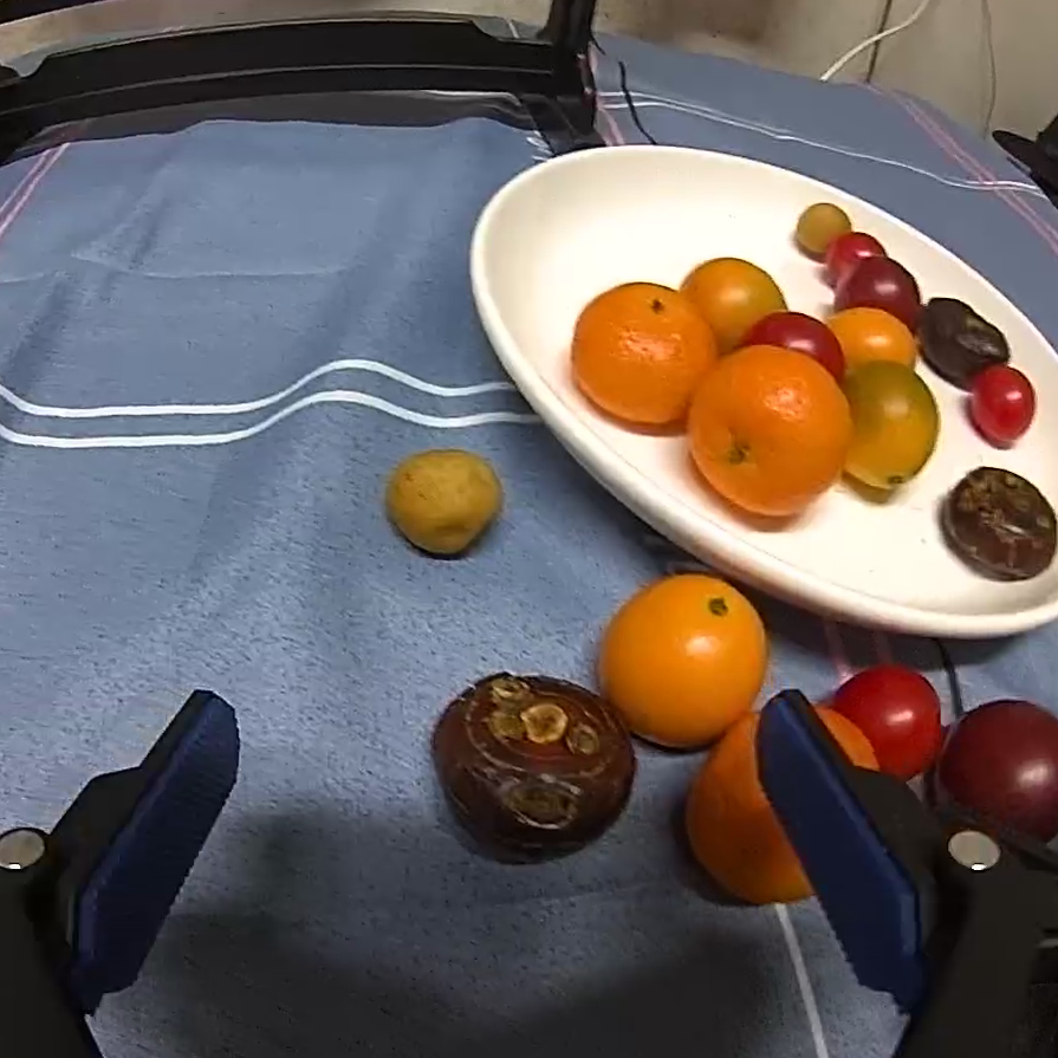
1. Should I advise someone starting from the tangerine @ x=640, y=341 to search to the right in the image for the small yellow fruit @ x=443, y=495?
no
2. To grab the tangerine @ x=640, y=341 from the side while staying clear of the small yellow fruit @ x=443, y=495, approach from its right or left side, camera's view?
right
